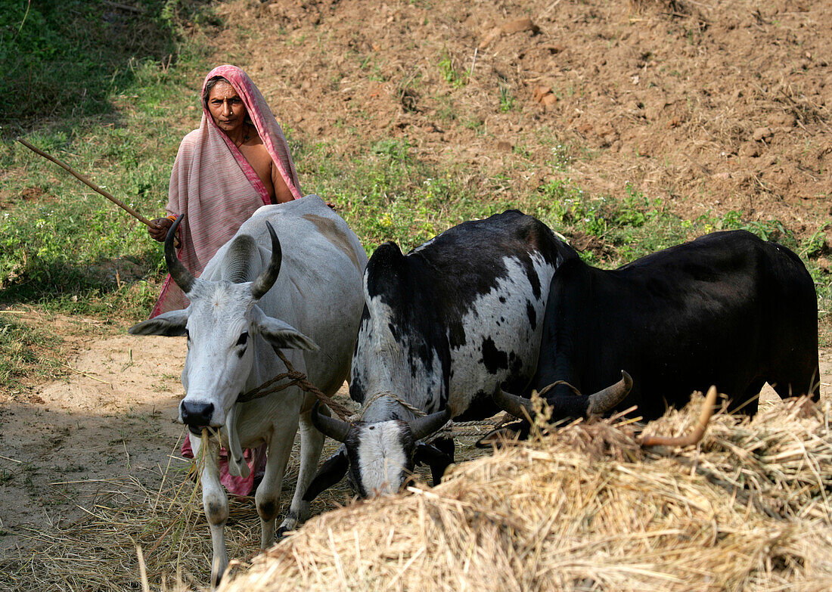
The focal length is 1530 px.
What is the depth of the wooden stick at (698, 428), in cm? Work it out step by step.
Endpoints: (638, 442), (716, 387)
True span ~ 28.8 cm
Span in the image = sqrt((716 - 638)**2 + (442 - 387)**2) = 95 px
Distance from the camera = focal length * true span / span in the image = 1530 * 28.8 / 95 = 463.8 cm
